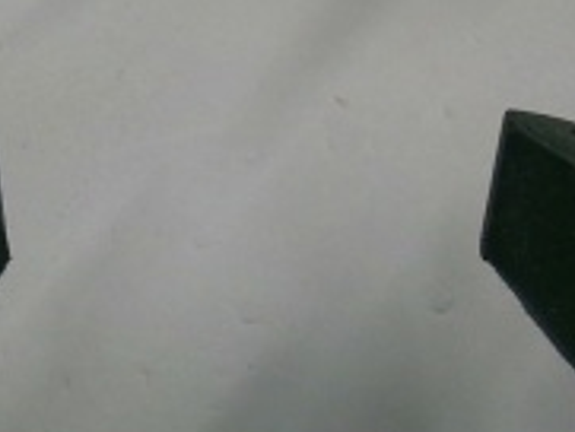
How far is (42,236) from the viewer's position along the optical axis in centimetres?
16.0

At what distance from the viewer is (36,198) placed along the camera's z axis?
0.166 metres

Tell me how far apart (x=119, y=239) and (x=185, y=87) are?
4.7 cm

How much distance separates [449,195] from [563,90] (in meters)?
0.036

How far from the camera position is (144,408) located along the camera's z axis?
0.132m

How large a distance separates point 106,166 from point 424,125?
0.250ft

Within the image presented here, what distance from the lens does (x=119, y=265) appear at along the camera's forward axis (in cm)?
15.1

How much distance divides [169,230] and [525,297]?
0.079m

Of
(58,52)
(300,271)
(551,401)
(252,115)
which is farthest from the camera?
(58,52)

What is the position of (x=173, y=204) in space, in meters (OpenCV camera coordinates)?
(-0.027, -0.003, 0.158)

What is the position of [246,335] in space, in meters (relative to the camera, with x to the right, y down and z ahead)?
(-0.009, 0.024, 0.137)

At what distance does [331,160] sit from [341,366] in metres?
0.048

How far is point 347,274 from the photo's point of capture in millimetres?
141

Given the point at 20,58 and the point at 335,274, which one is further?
the point at 20,58

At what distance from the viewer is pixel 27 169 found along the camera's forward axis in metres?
0.172

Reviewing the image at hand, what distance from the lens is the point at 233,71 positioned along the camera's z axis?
0.178 metres

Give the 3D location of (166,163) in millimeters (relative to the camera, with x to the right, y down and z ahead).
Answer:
(-30, -13, 165)

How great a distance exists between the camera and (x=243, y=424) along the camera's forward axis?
128 millimetres

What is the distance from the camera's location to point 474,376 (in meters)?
0.126

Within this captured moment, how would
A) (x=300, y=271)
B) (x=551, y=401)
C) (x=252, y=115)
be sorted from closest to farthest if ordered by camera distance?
(x=551, y=401), (x=300, y=271), (x=252, y=115)

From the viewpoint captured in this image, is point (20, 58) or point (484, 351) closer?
point (484, 351)

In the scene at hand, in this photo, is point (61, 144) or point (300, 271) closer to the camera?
point (300, 271)

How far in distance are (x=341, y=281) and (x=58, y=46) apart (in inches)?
4.57
